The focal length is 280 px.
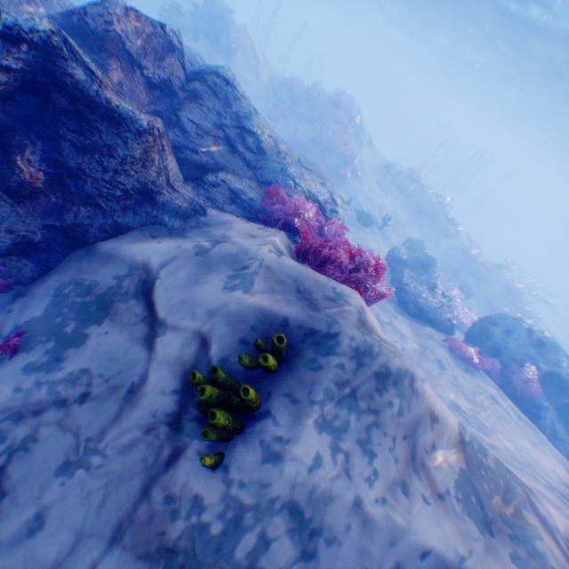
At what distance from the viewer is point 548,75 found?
832 inches

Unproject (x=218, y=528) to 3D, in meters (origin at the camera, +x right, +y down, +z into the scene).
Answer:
(-0.59, 2.16, 2.52)

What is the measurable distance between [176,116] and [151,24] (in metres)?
1.58

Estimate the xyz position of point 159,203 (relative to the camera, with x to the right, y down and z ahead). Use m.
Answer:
(-2.10, -1.37, 4.79)

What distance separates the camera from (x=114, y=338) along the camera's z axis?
3463mm

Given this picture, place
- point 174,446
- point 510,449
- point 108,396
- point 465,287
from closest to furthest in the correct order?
1. point 174,446
2. point 108,396
3. point 510,449
4. point 465,287

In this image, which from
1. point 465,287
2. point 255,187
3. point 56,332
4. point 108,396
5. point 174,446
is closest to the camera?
point 174,446

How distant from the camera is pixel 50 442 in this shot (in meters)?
3.04

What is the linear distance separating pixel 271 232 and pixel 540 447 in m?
8.60

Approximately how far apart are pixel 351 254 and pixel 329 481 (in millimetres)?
2983

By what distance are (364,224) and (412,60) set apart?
151ft

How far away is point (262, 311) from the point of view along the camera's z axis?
3.25 meters

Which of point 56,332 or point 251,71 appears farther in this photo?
point 251,71

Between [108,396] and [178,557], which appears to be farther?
[108,396]

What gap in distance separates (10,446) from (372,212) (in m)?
19.1

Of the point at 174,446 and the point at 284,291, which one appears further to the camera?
the point at 284,291

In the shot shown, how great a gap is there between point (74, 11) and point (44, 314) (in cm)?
516

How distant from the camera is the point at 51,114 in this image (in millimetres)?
3809

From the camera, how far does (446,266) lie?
68.6ft

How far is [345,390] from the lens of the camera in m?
2.88

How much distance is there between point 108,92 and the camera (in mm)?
3943

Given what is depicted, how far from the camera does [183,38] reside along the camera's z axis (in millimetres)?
17984

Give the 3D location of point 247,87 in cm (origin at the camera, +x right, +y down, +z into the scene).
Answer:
(-250, -1335, 1928)
